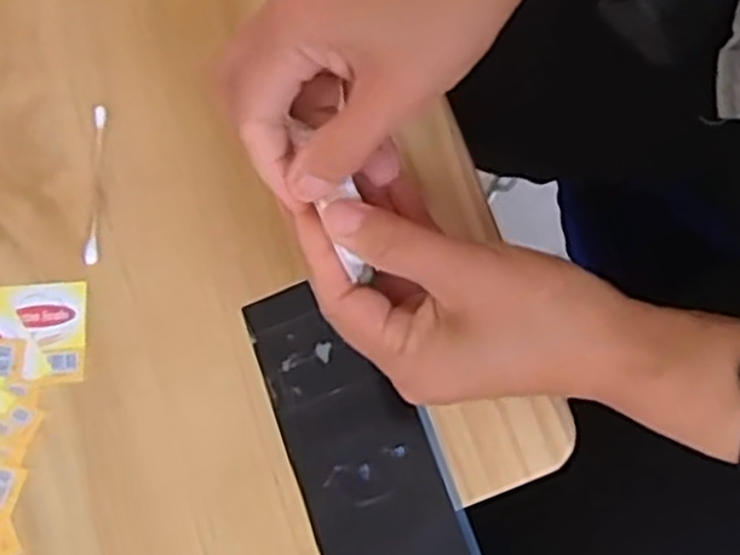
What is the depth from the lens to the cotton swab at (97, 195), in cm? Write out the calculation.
Edges: (101, 104), (90, 267)
Actual size across the view ≈ 7.3 cm
Size in pixels = √((101 − 90)² + (267 − 104)²) = 163 px
Focal length ≈ 820 px
Depth = focal length × actual size / size in pixels = 820 × 7.3 / 163 = 36.7 cm
